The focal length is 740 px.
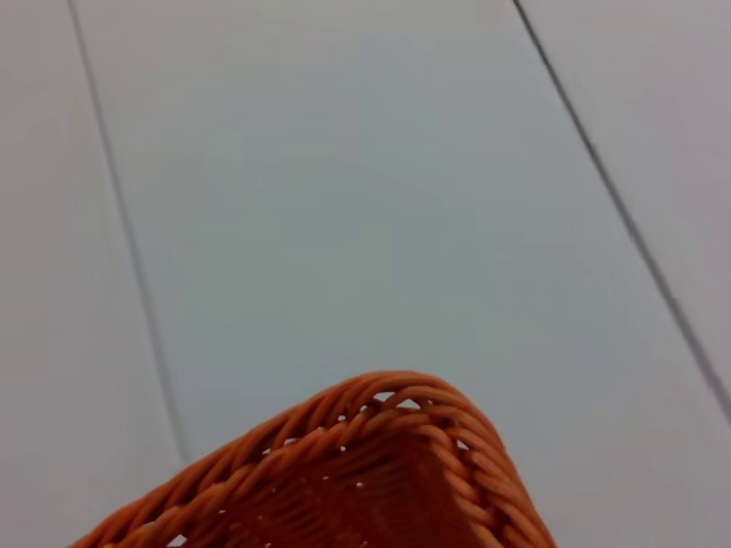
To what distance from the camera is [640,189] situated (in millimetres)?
481

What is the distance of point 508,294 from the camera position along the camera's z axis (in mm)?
486

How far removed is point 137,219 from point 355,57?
201mm

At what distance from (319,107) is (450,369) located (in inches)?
8.64

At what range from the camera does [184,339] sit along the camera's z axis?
0.488 m

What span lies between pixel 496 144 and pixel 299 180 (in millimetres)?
143

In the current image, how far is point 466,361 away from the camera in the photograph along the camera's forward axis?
1.526 feet

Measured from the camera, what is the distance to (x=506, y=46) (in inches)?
21.21

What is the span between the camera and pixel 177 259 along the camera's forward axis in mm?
511

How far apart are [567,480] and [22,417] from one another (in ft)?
1.133

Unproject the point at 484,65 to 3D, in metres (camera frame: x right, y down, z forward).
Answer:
(0.087, -0.153, 0.542)

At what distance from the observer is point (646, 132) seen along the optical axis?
48.6 centimetres

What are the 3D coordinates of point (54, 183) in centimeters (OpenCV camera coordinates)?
(-22.9, -6.7, 54.8)

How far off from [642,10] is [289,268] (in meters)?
0.293

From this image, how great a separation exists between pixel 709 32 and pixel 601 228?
14.2cm

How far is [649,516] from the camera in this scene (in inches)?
16.93

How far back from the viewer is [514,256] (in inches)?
19.59

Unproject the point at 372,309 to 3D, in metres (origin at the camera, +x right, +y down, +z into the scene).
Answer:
(0.004, 0.024, 0.481)
